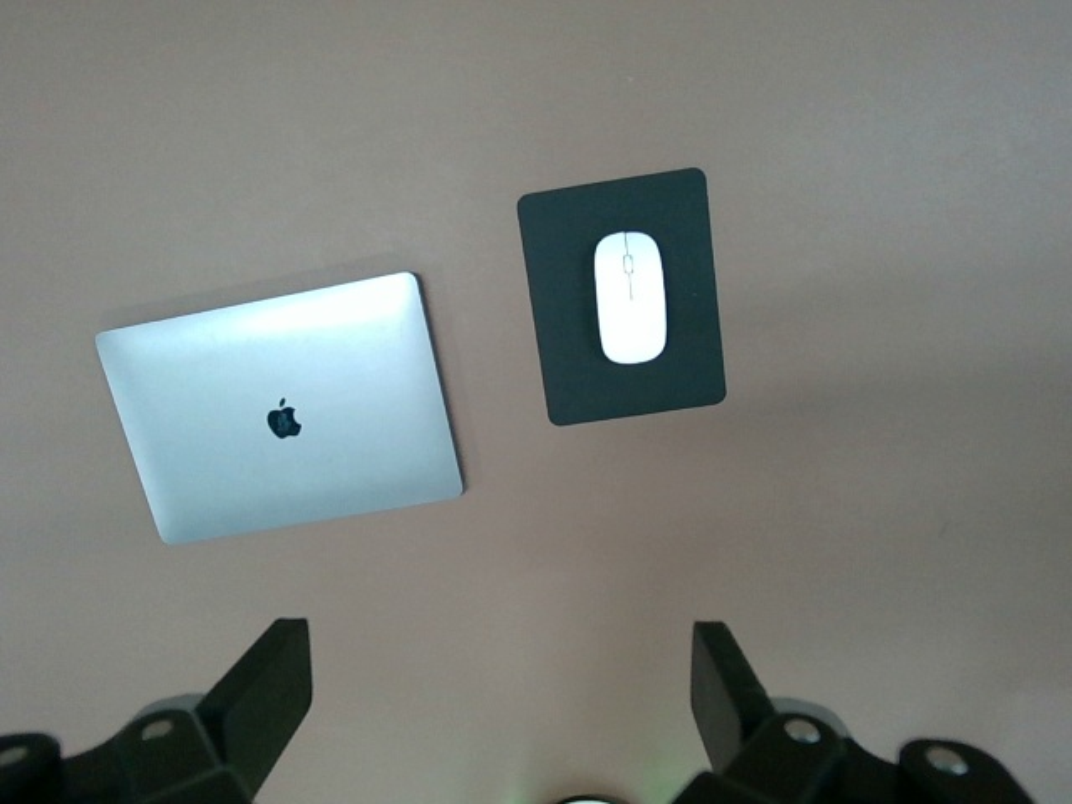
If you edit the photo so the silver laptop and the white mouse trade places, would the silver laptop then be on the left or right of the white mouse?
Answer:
right
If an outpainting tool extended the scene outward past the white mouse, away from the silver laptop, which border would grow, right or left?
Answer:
right
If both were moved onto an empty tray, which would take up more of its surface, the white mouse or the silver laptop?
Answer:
the silver laptop
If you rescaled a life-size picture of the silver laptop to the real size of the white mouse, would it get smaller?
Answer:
yes
